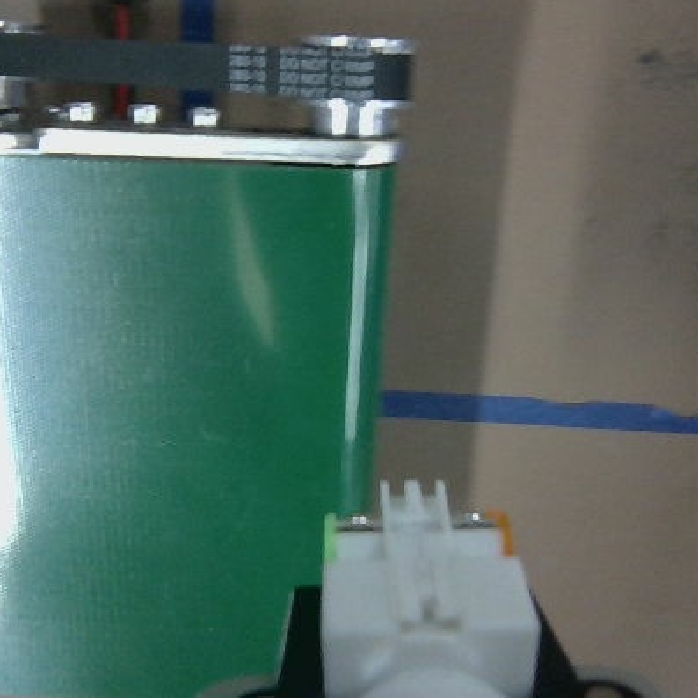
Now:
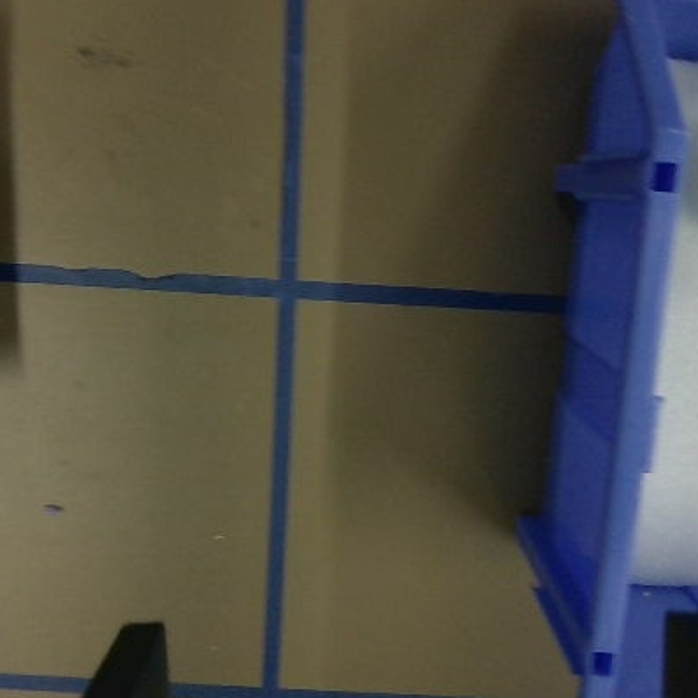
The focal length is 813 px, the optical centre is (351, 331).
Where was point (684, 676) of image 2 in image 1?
on the gripper
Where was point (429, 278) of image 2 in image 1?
out of view
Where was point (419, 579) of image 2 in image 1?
out of view
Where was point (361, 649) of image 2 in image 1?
out of view
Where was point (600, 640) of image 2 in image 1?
out of view
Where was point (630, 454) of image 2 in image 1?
out of view
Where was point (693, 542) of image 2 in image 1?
out of view
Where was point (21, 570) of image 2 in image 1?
out of view
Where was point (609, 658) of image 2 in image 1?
out of view
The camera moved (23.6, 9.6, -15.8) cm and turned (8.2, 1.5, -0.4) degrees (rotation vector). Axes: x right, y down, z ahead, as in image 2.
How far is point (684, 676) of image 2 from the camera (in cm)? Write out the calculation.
Match in image 1: it moves with the camera, so can't triangulate
Estimated depth: about 13.5 cm
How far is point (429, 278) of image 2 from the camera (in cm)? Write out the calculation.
Match in image 1: out of view, so can't triangulate
Estimated depth: about 42.0 cm
